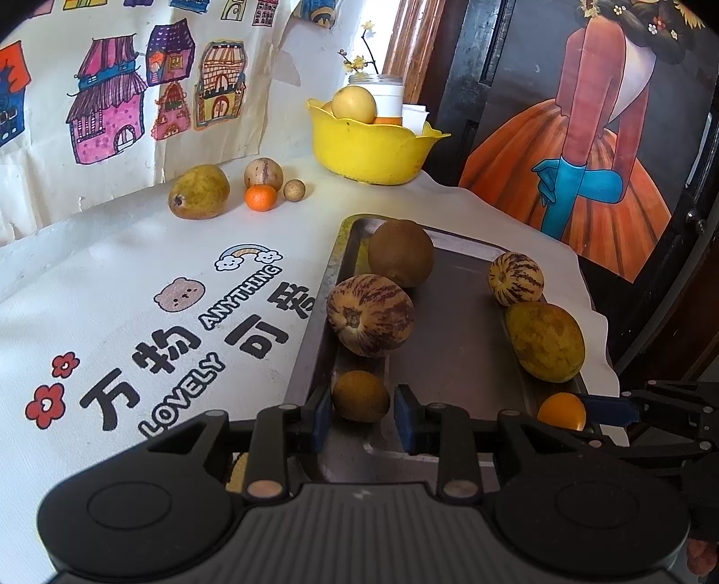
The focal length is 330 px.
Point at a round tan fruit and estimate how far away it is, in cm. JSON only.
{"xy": [370, 313], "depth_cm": 18.8}
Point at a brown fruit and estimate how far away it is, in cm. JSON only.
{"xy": [400, 252], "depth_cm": 25.6}
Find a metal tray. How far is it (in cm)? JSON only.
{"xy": [458, 357], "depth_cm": 23.0}
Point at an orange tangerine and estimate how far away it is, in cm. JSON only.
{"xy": [260, 197], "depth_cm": 32.7}
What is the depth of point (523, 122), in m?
0.628
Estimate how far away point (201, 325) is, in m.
0.200
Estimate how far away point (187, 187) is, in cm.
26.1
